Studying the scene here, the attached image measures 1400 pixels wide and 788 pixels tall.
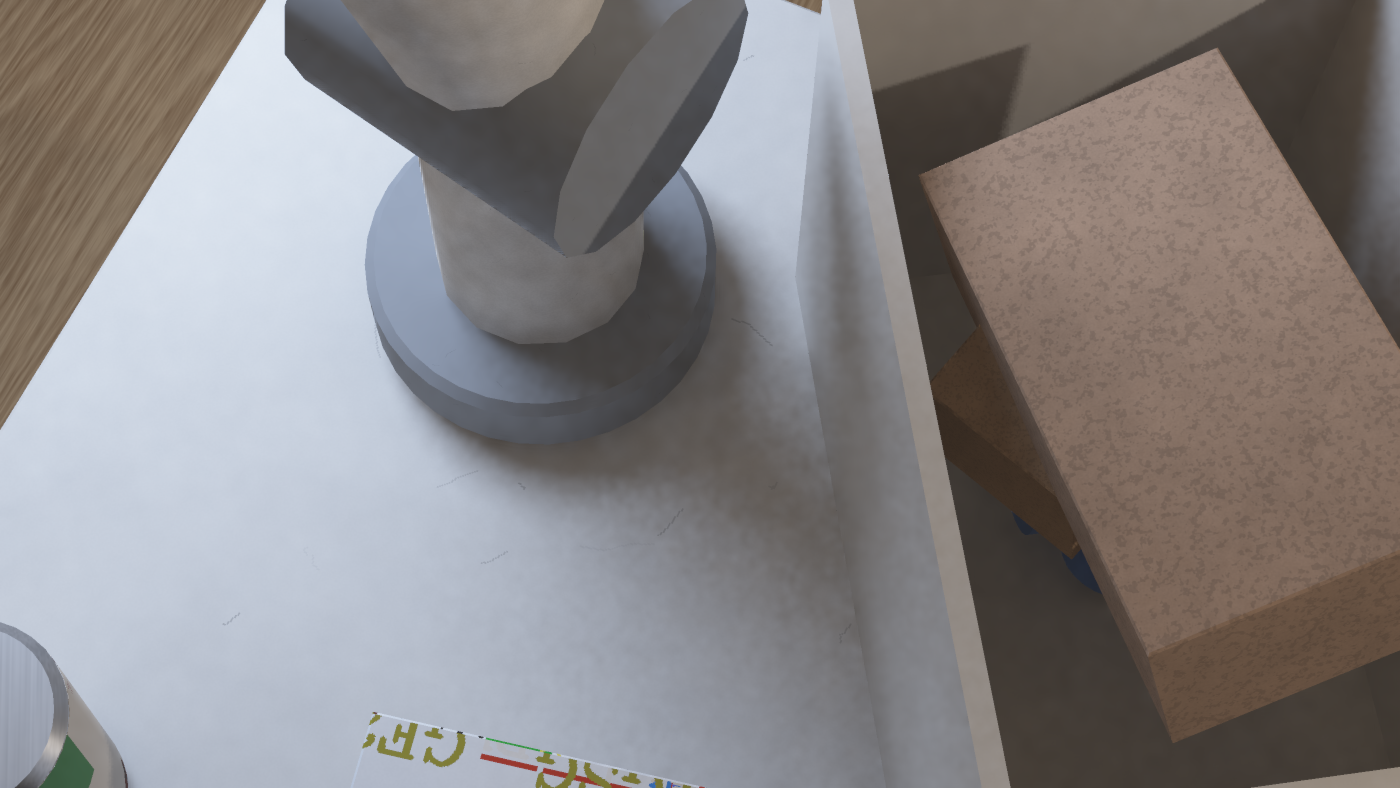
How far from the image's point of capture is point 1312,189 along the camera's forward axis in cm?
95.2

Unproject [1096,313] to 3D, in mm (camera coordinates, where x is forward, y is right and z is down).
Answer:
(781, 125, -25)

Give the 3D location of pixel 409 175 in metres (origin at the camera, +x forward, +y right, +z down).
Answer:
(1.012, -0.118, -0.089)

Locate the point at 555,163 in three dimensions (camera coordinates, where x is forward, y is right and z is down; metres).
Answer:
(0.797, -0.046, -0.074)

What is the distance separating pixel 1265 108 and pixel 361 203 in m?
0.373

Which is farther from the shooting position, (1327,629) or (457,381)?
(457,381)

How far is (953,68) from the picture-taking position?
88.2 cm

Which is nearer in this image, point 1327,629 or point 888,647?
point 1327,629

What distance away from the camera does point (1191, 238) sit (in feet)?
2.581

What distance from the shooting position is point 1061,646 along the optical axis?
3.165 ft

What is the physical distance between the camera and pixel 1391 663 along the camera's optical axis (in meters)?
0.930

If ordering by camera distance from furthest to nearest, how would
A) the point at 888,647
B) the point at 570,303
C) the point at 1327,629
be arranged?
1. the point at 570,303
2. the point at 888,647
3. the point at 1327,629

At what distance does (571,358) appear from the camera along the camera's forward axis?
979mm

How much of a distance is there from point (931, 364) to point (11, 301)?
3.620ft

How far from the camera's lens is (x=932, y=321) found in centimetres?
102.2

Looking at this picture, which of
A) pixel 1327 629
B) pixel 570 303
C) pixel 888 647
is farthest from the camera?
pixel 570 303

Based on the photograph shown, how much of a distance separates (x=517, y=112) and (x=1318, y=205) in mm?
331

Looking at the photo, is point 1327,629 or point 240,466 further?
point 240,466

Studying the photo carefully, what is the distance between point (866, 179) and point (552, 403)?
21.5 centimetres

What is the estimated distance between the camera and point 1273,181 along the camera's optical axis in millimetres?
790

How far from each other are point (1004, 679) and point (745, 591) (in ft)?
0.349

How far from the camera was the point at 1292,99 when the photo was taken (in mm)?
938

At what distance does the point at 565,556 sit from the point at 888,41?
0.252m
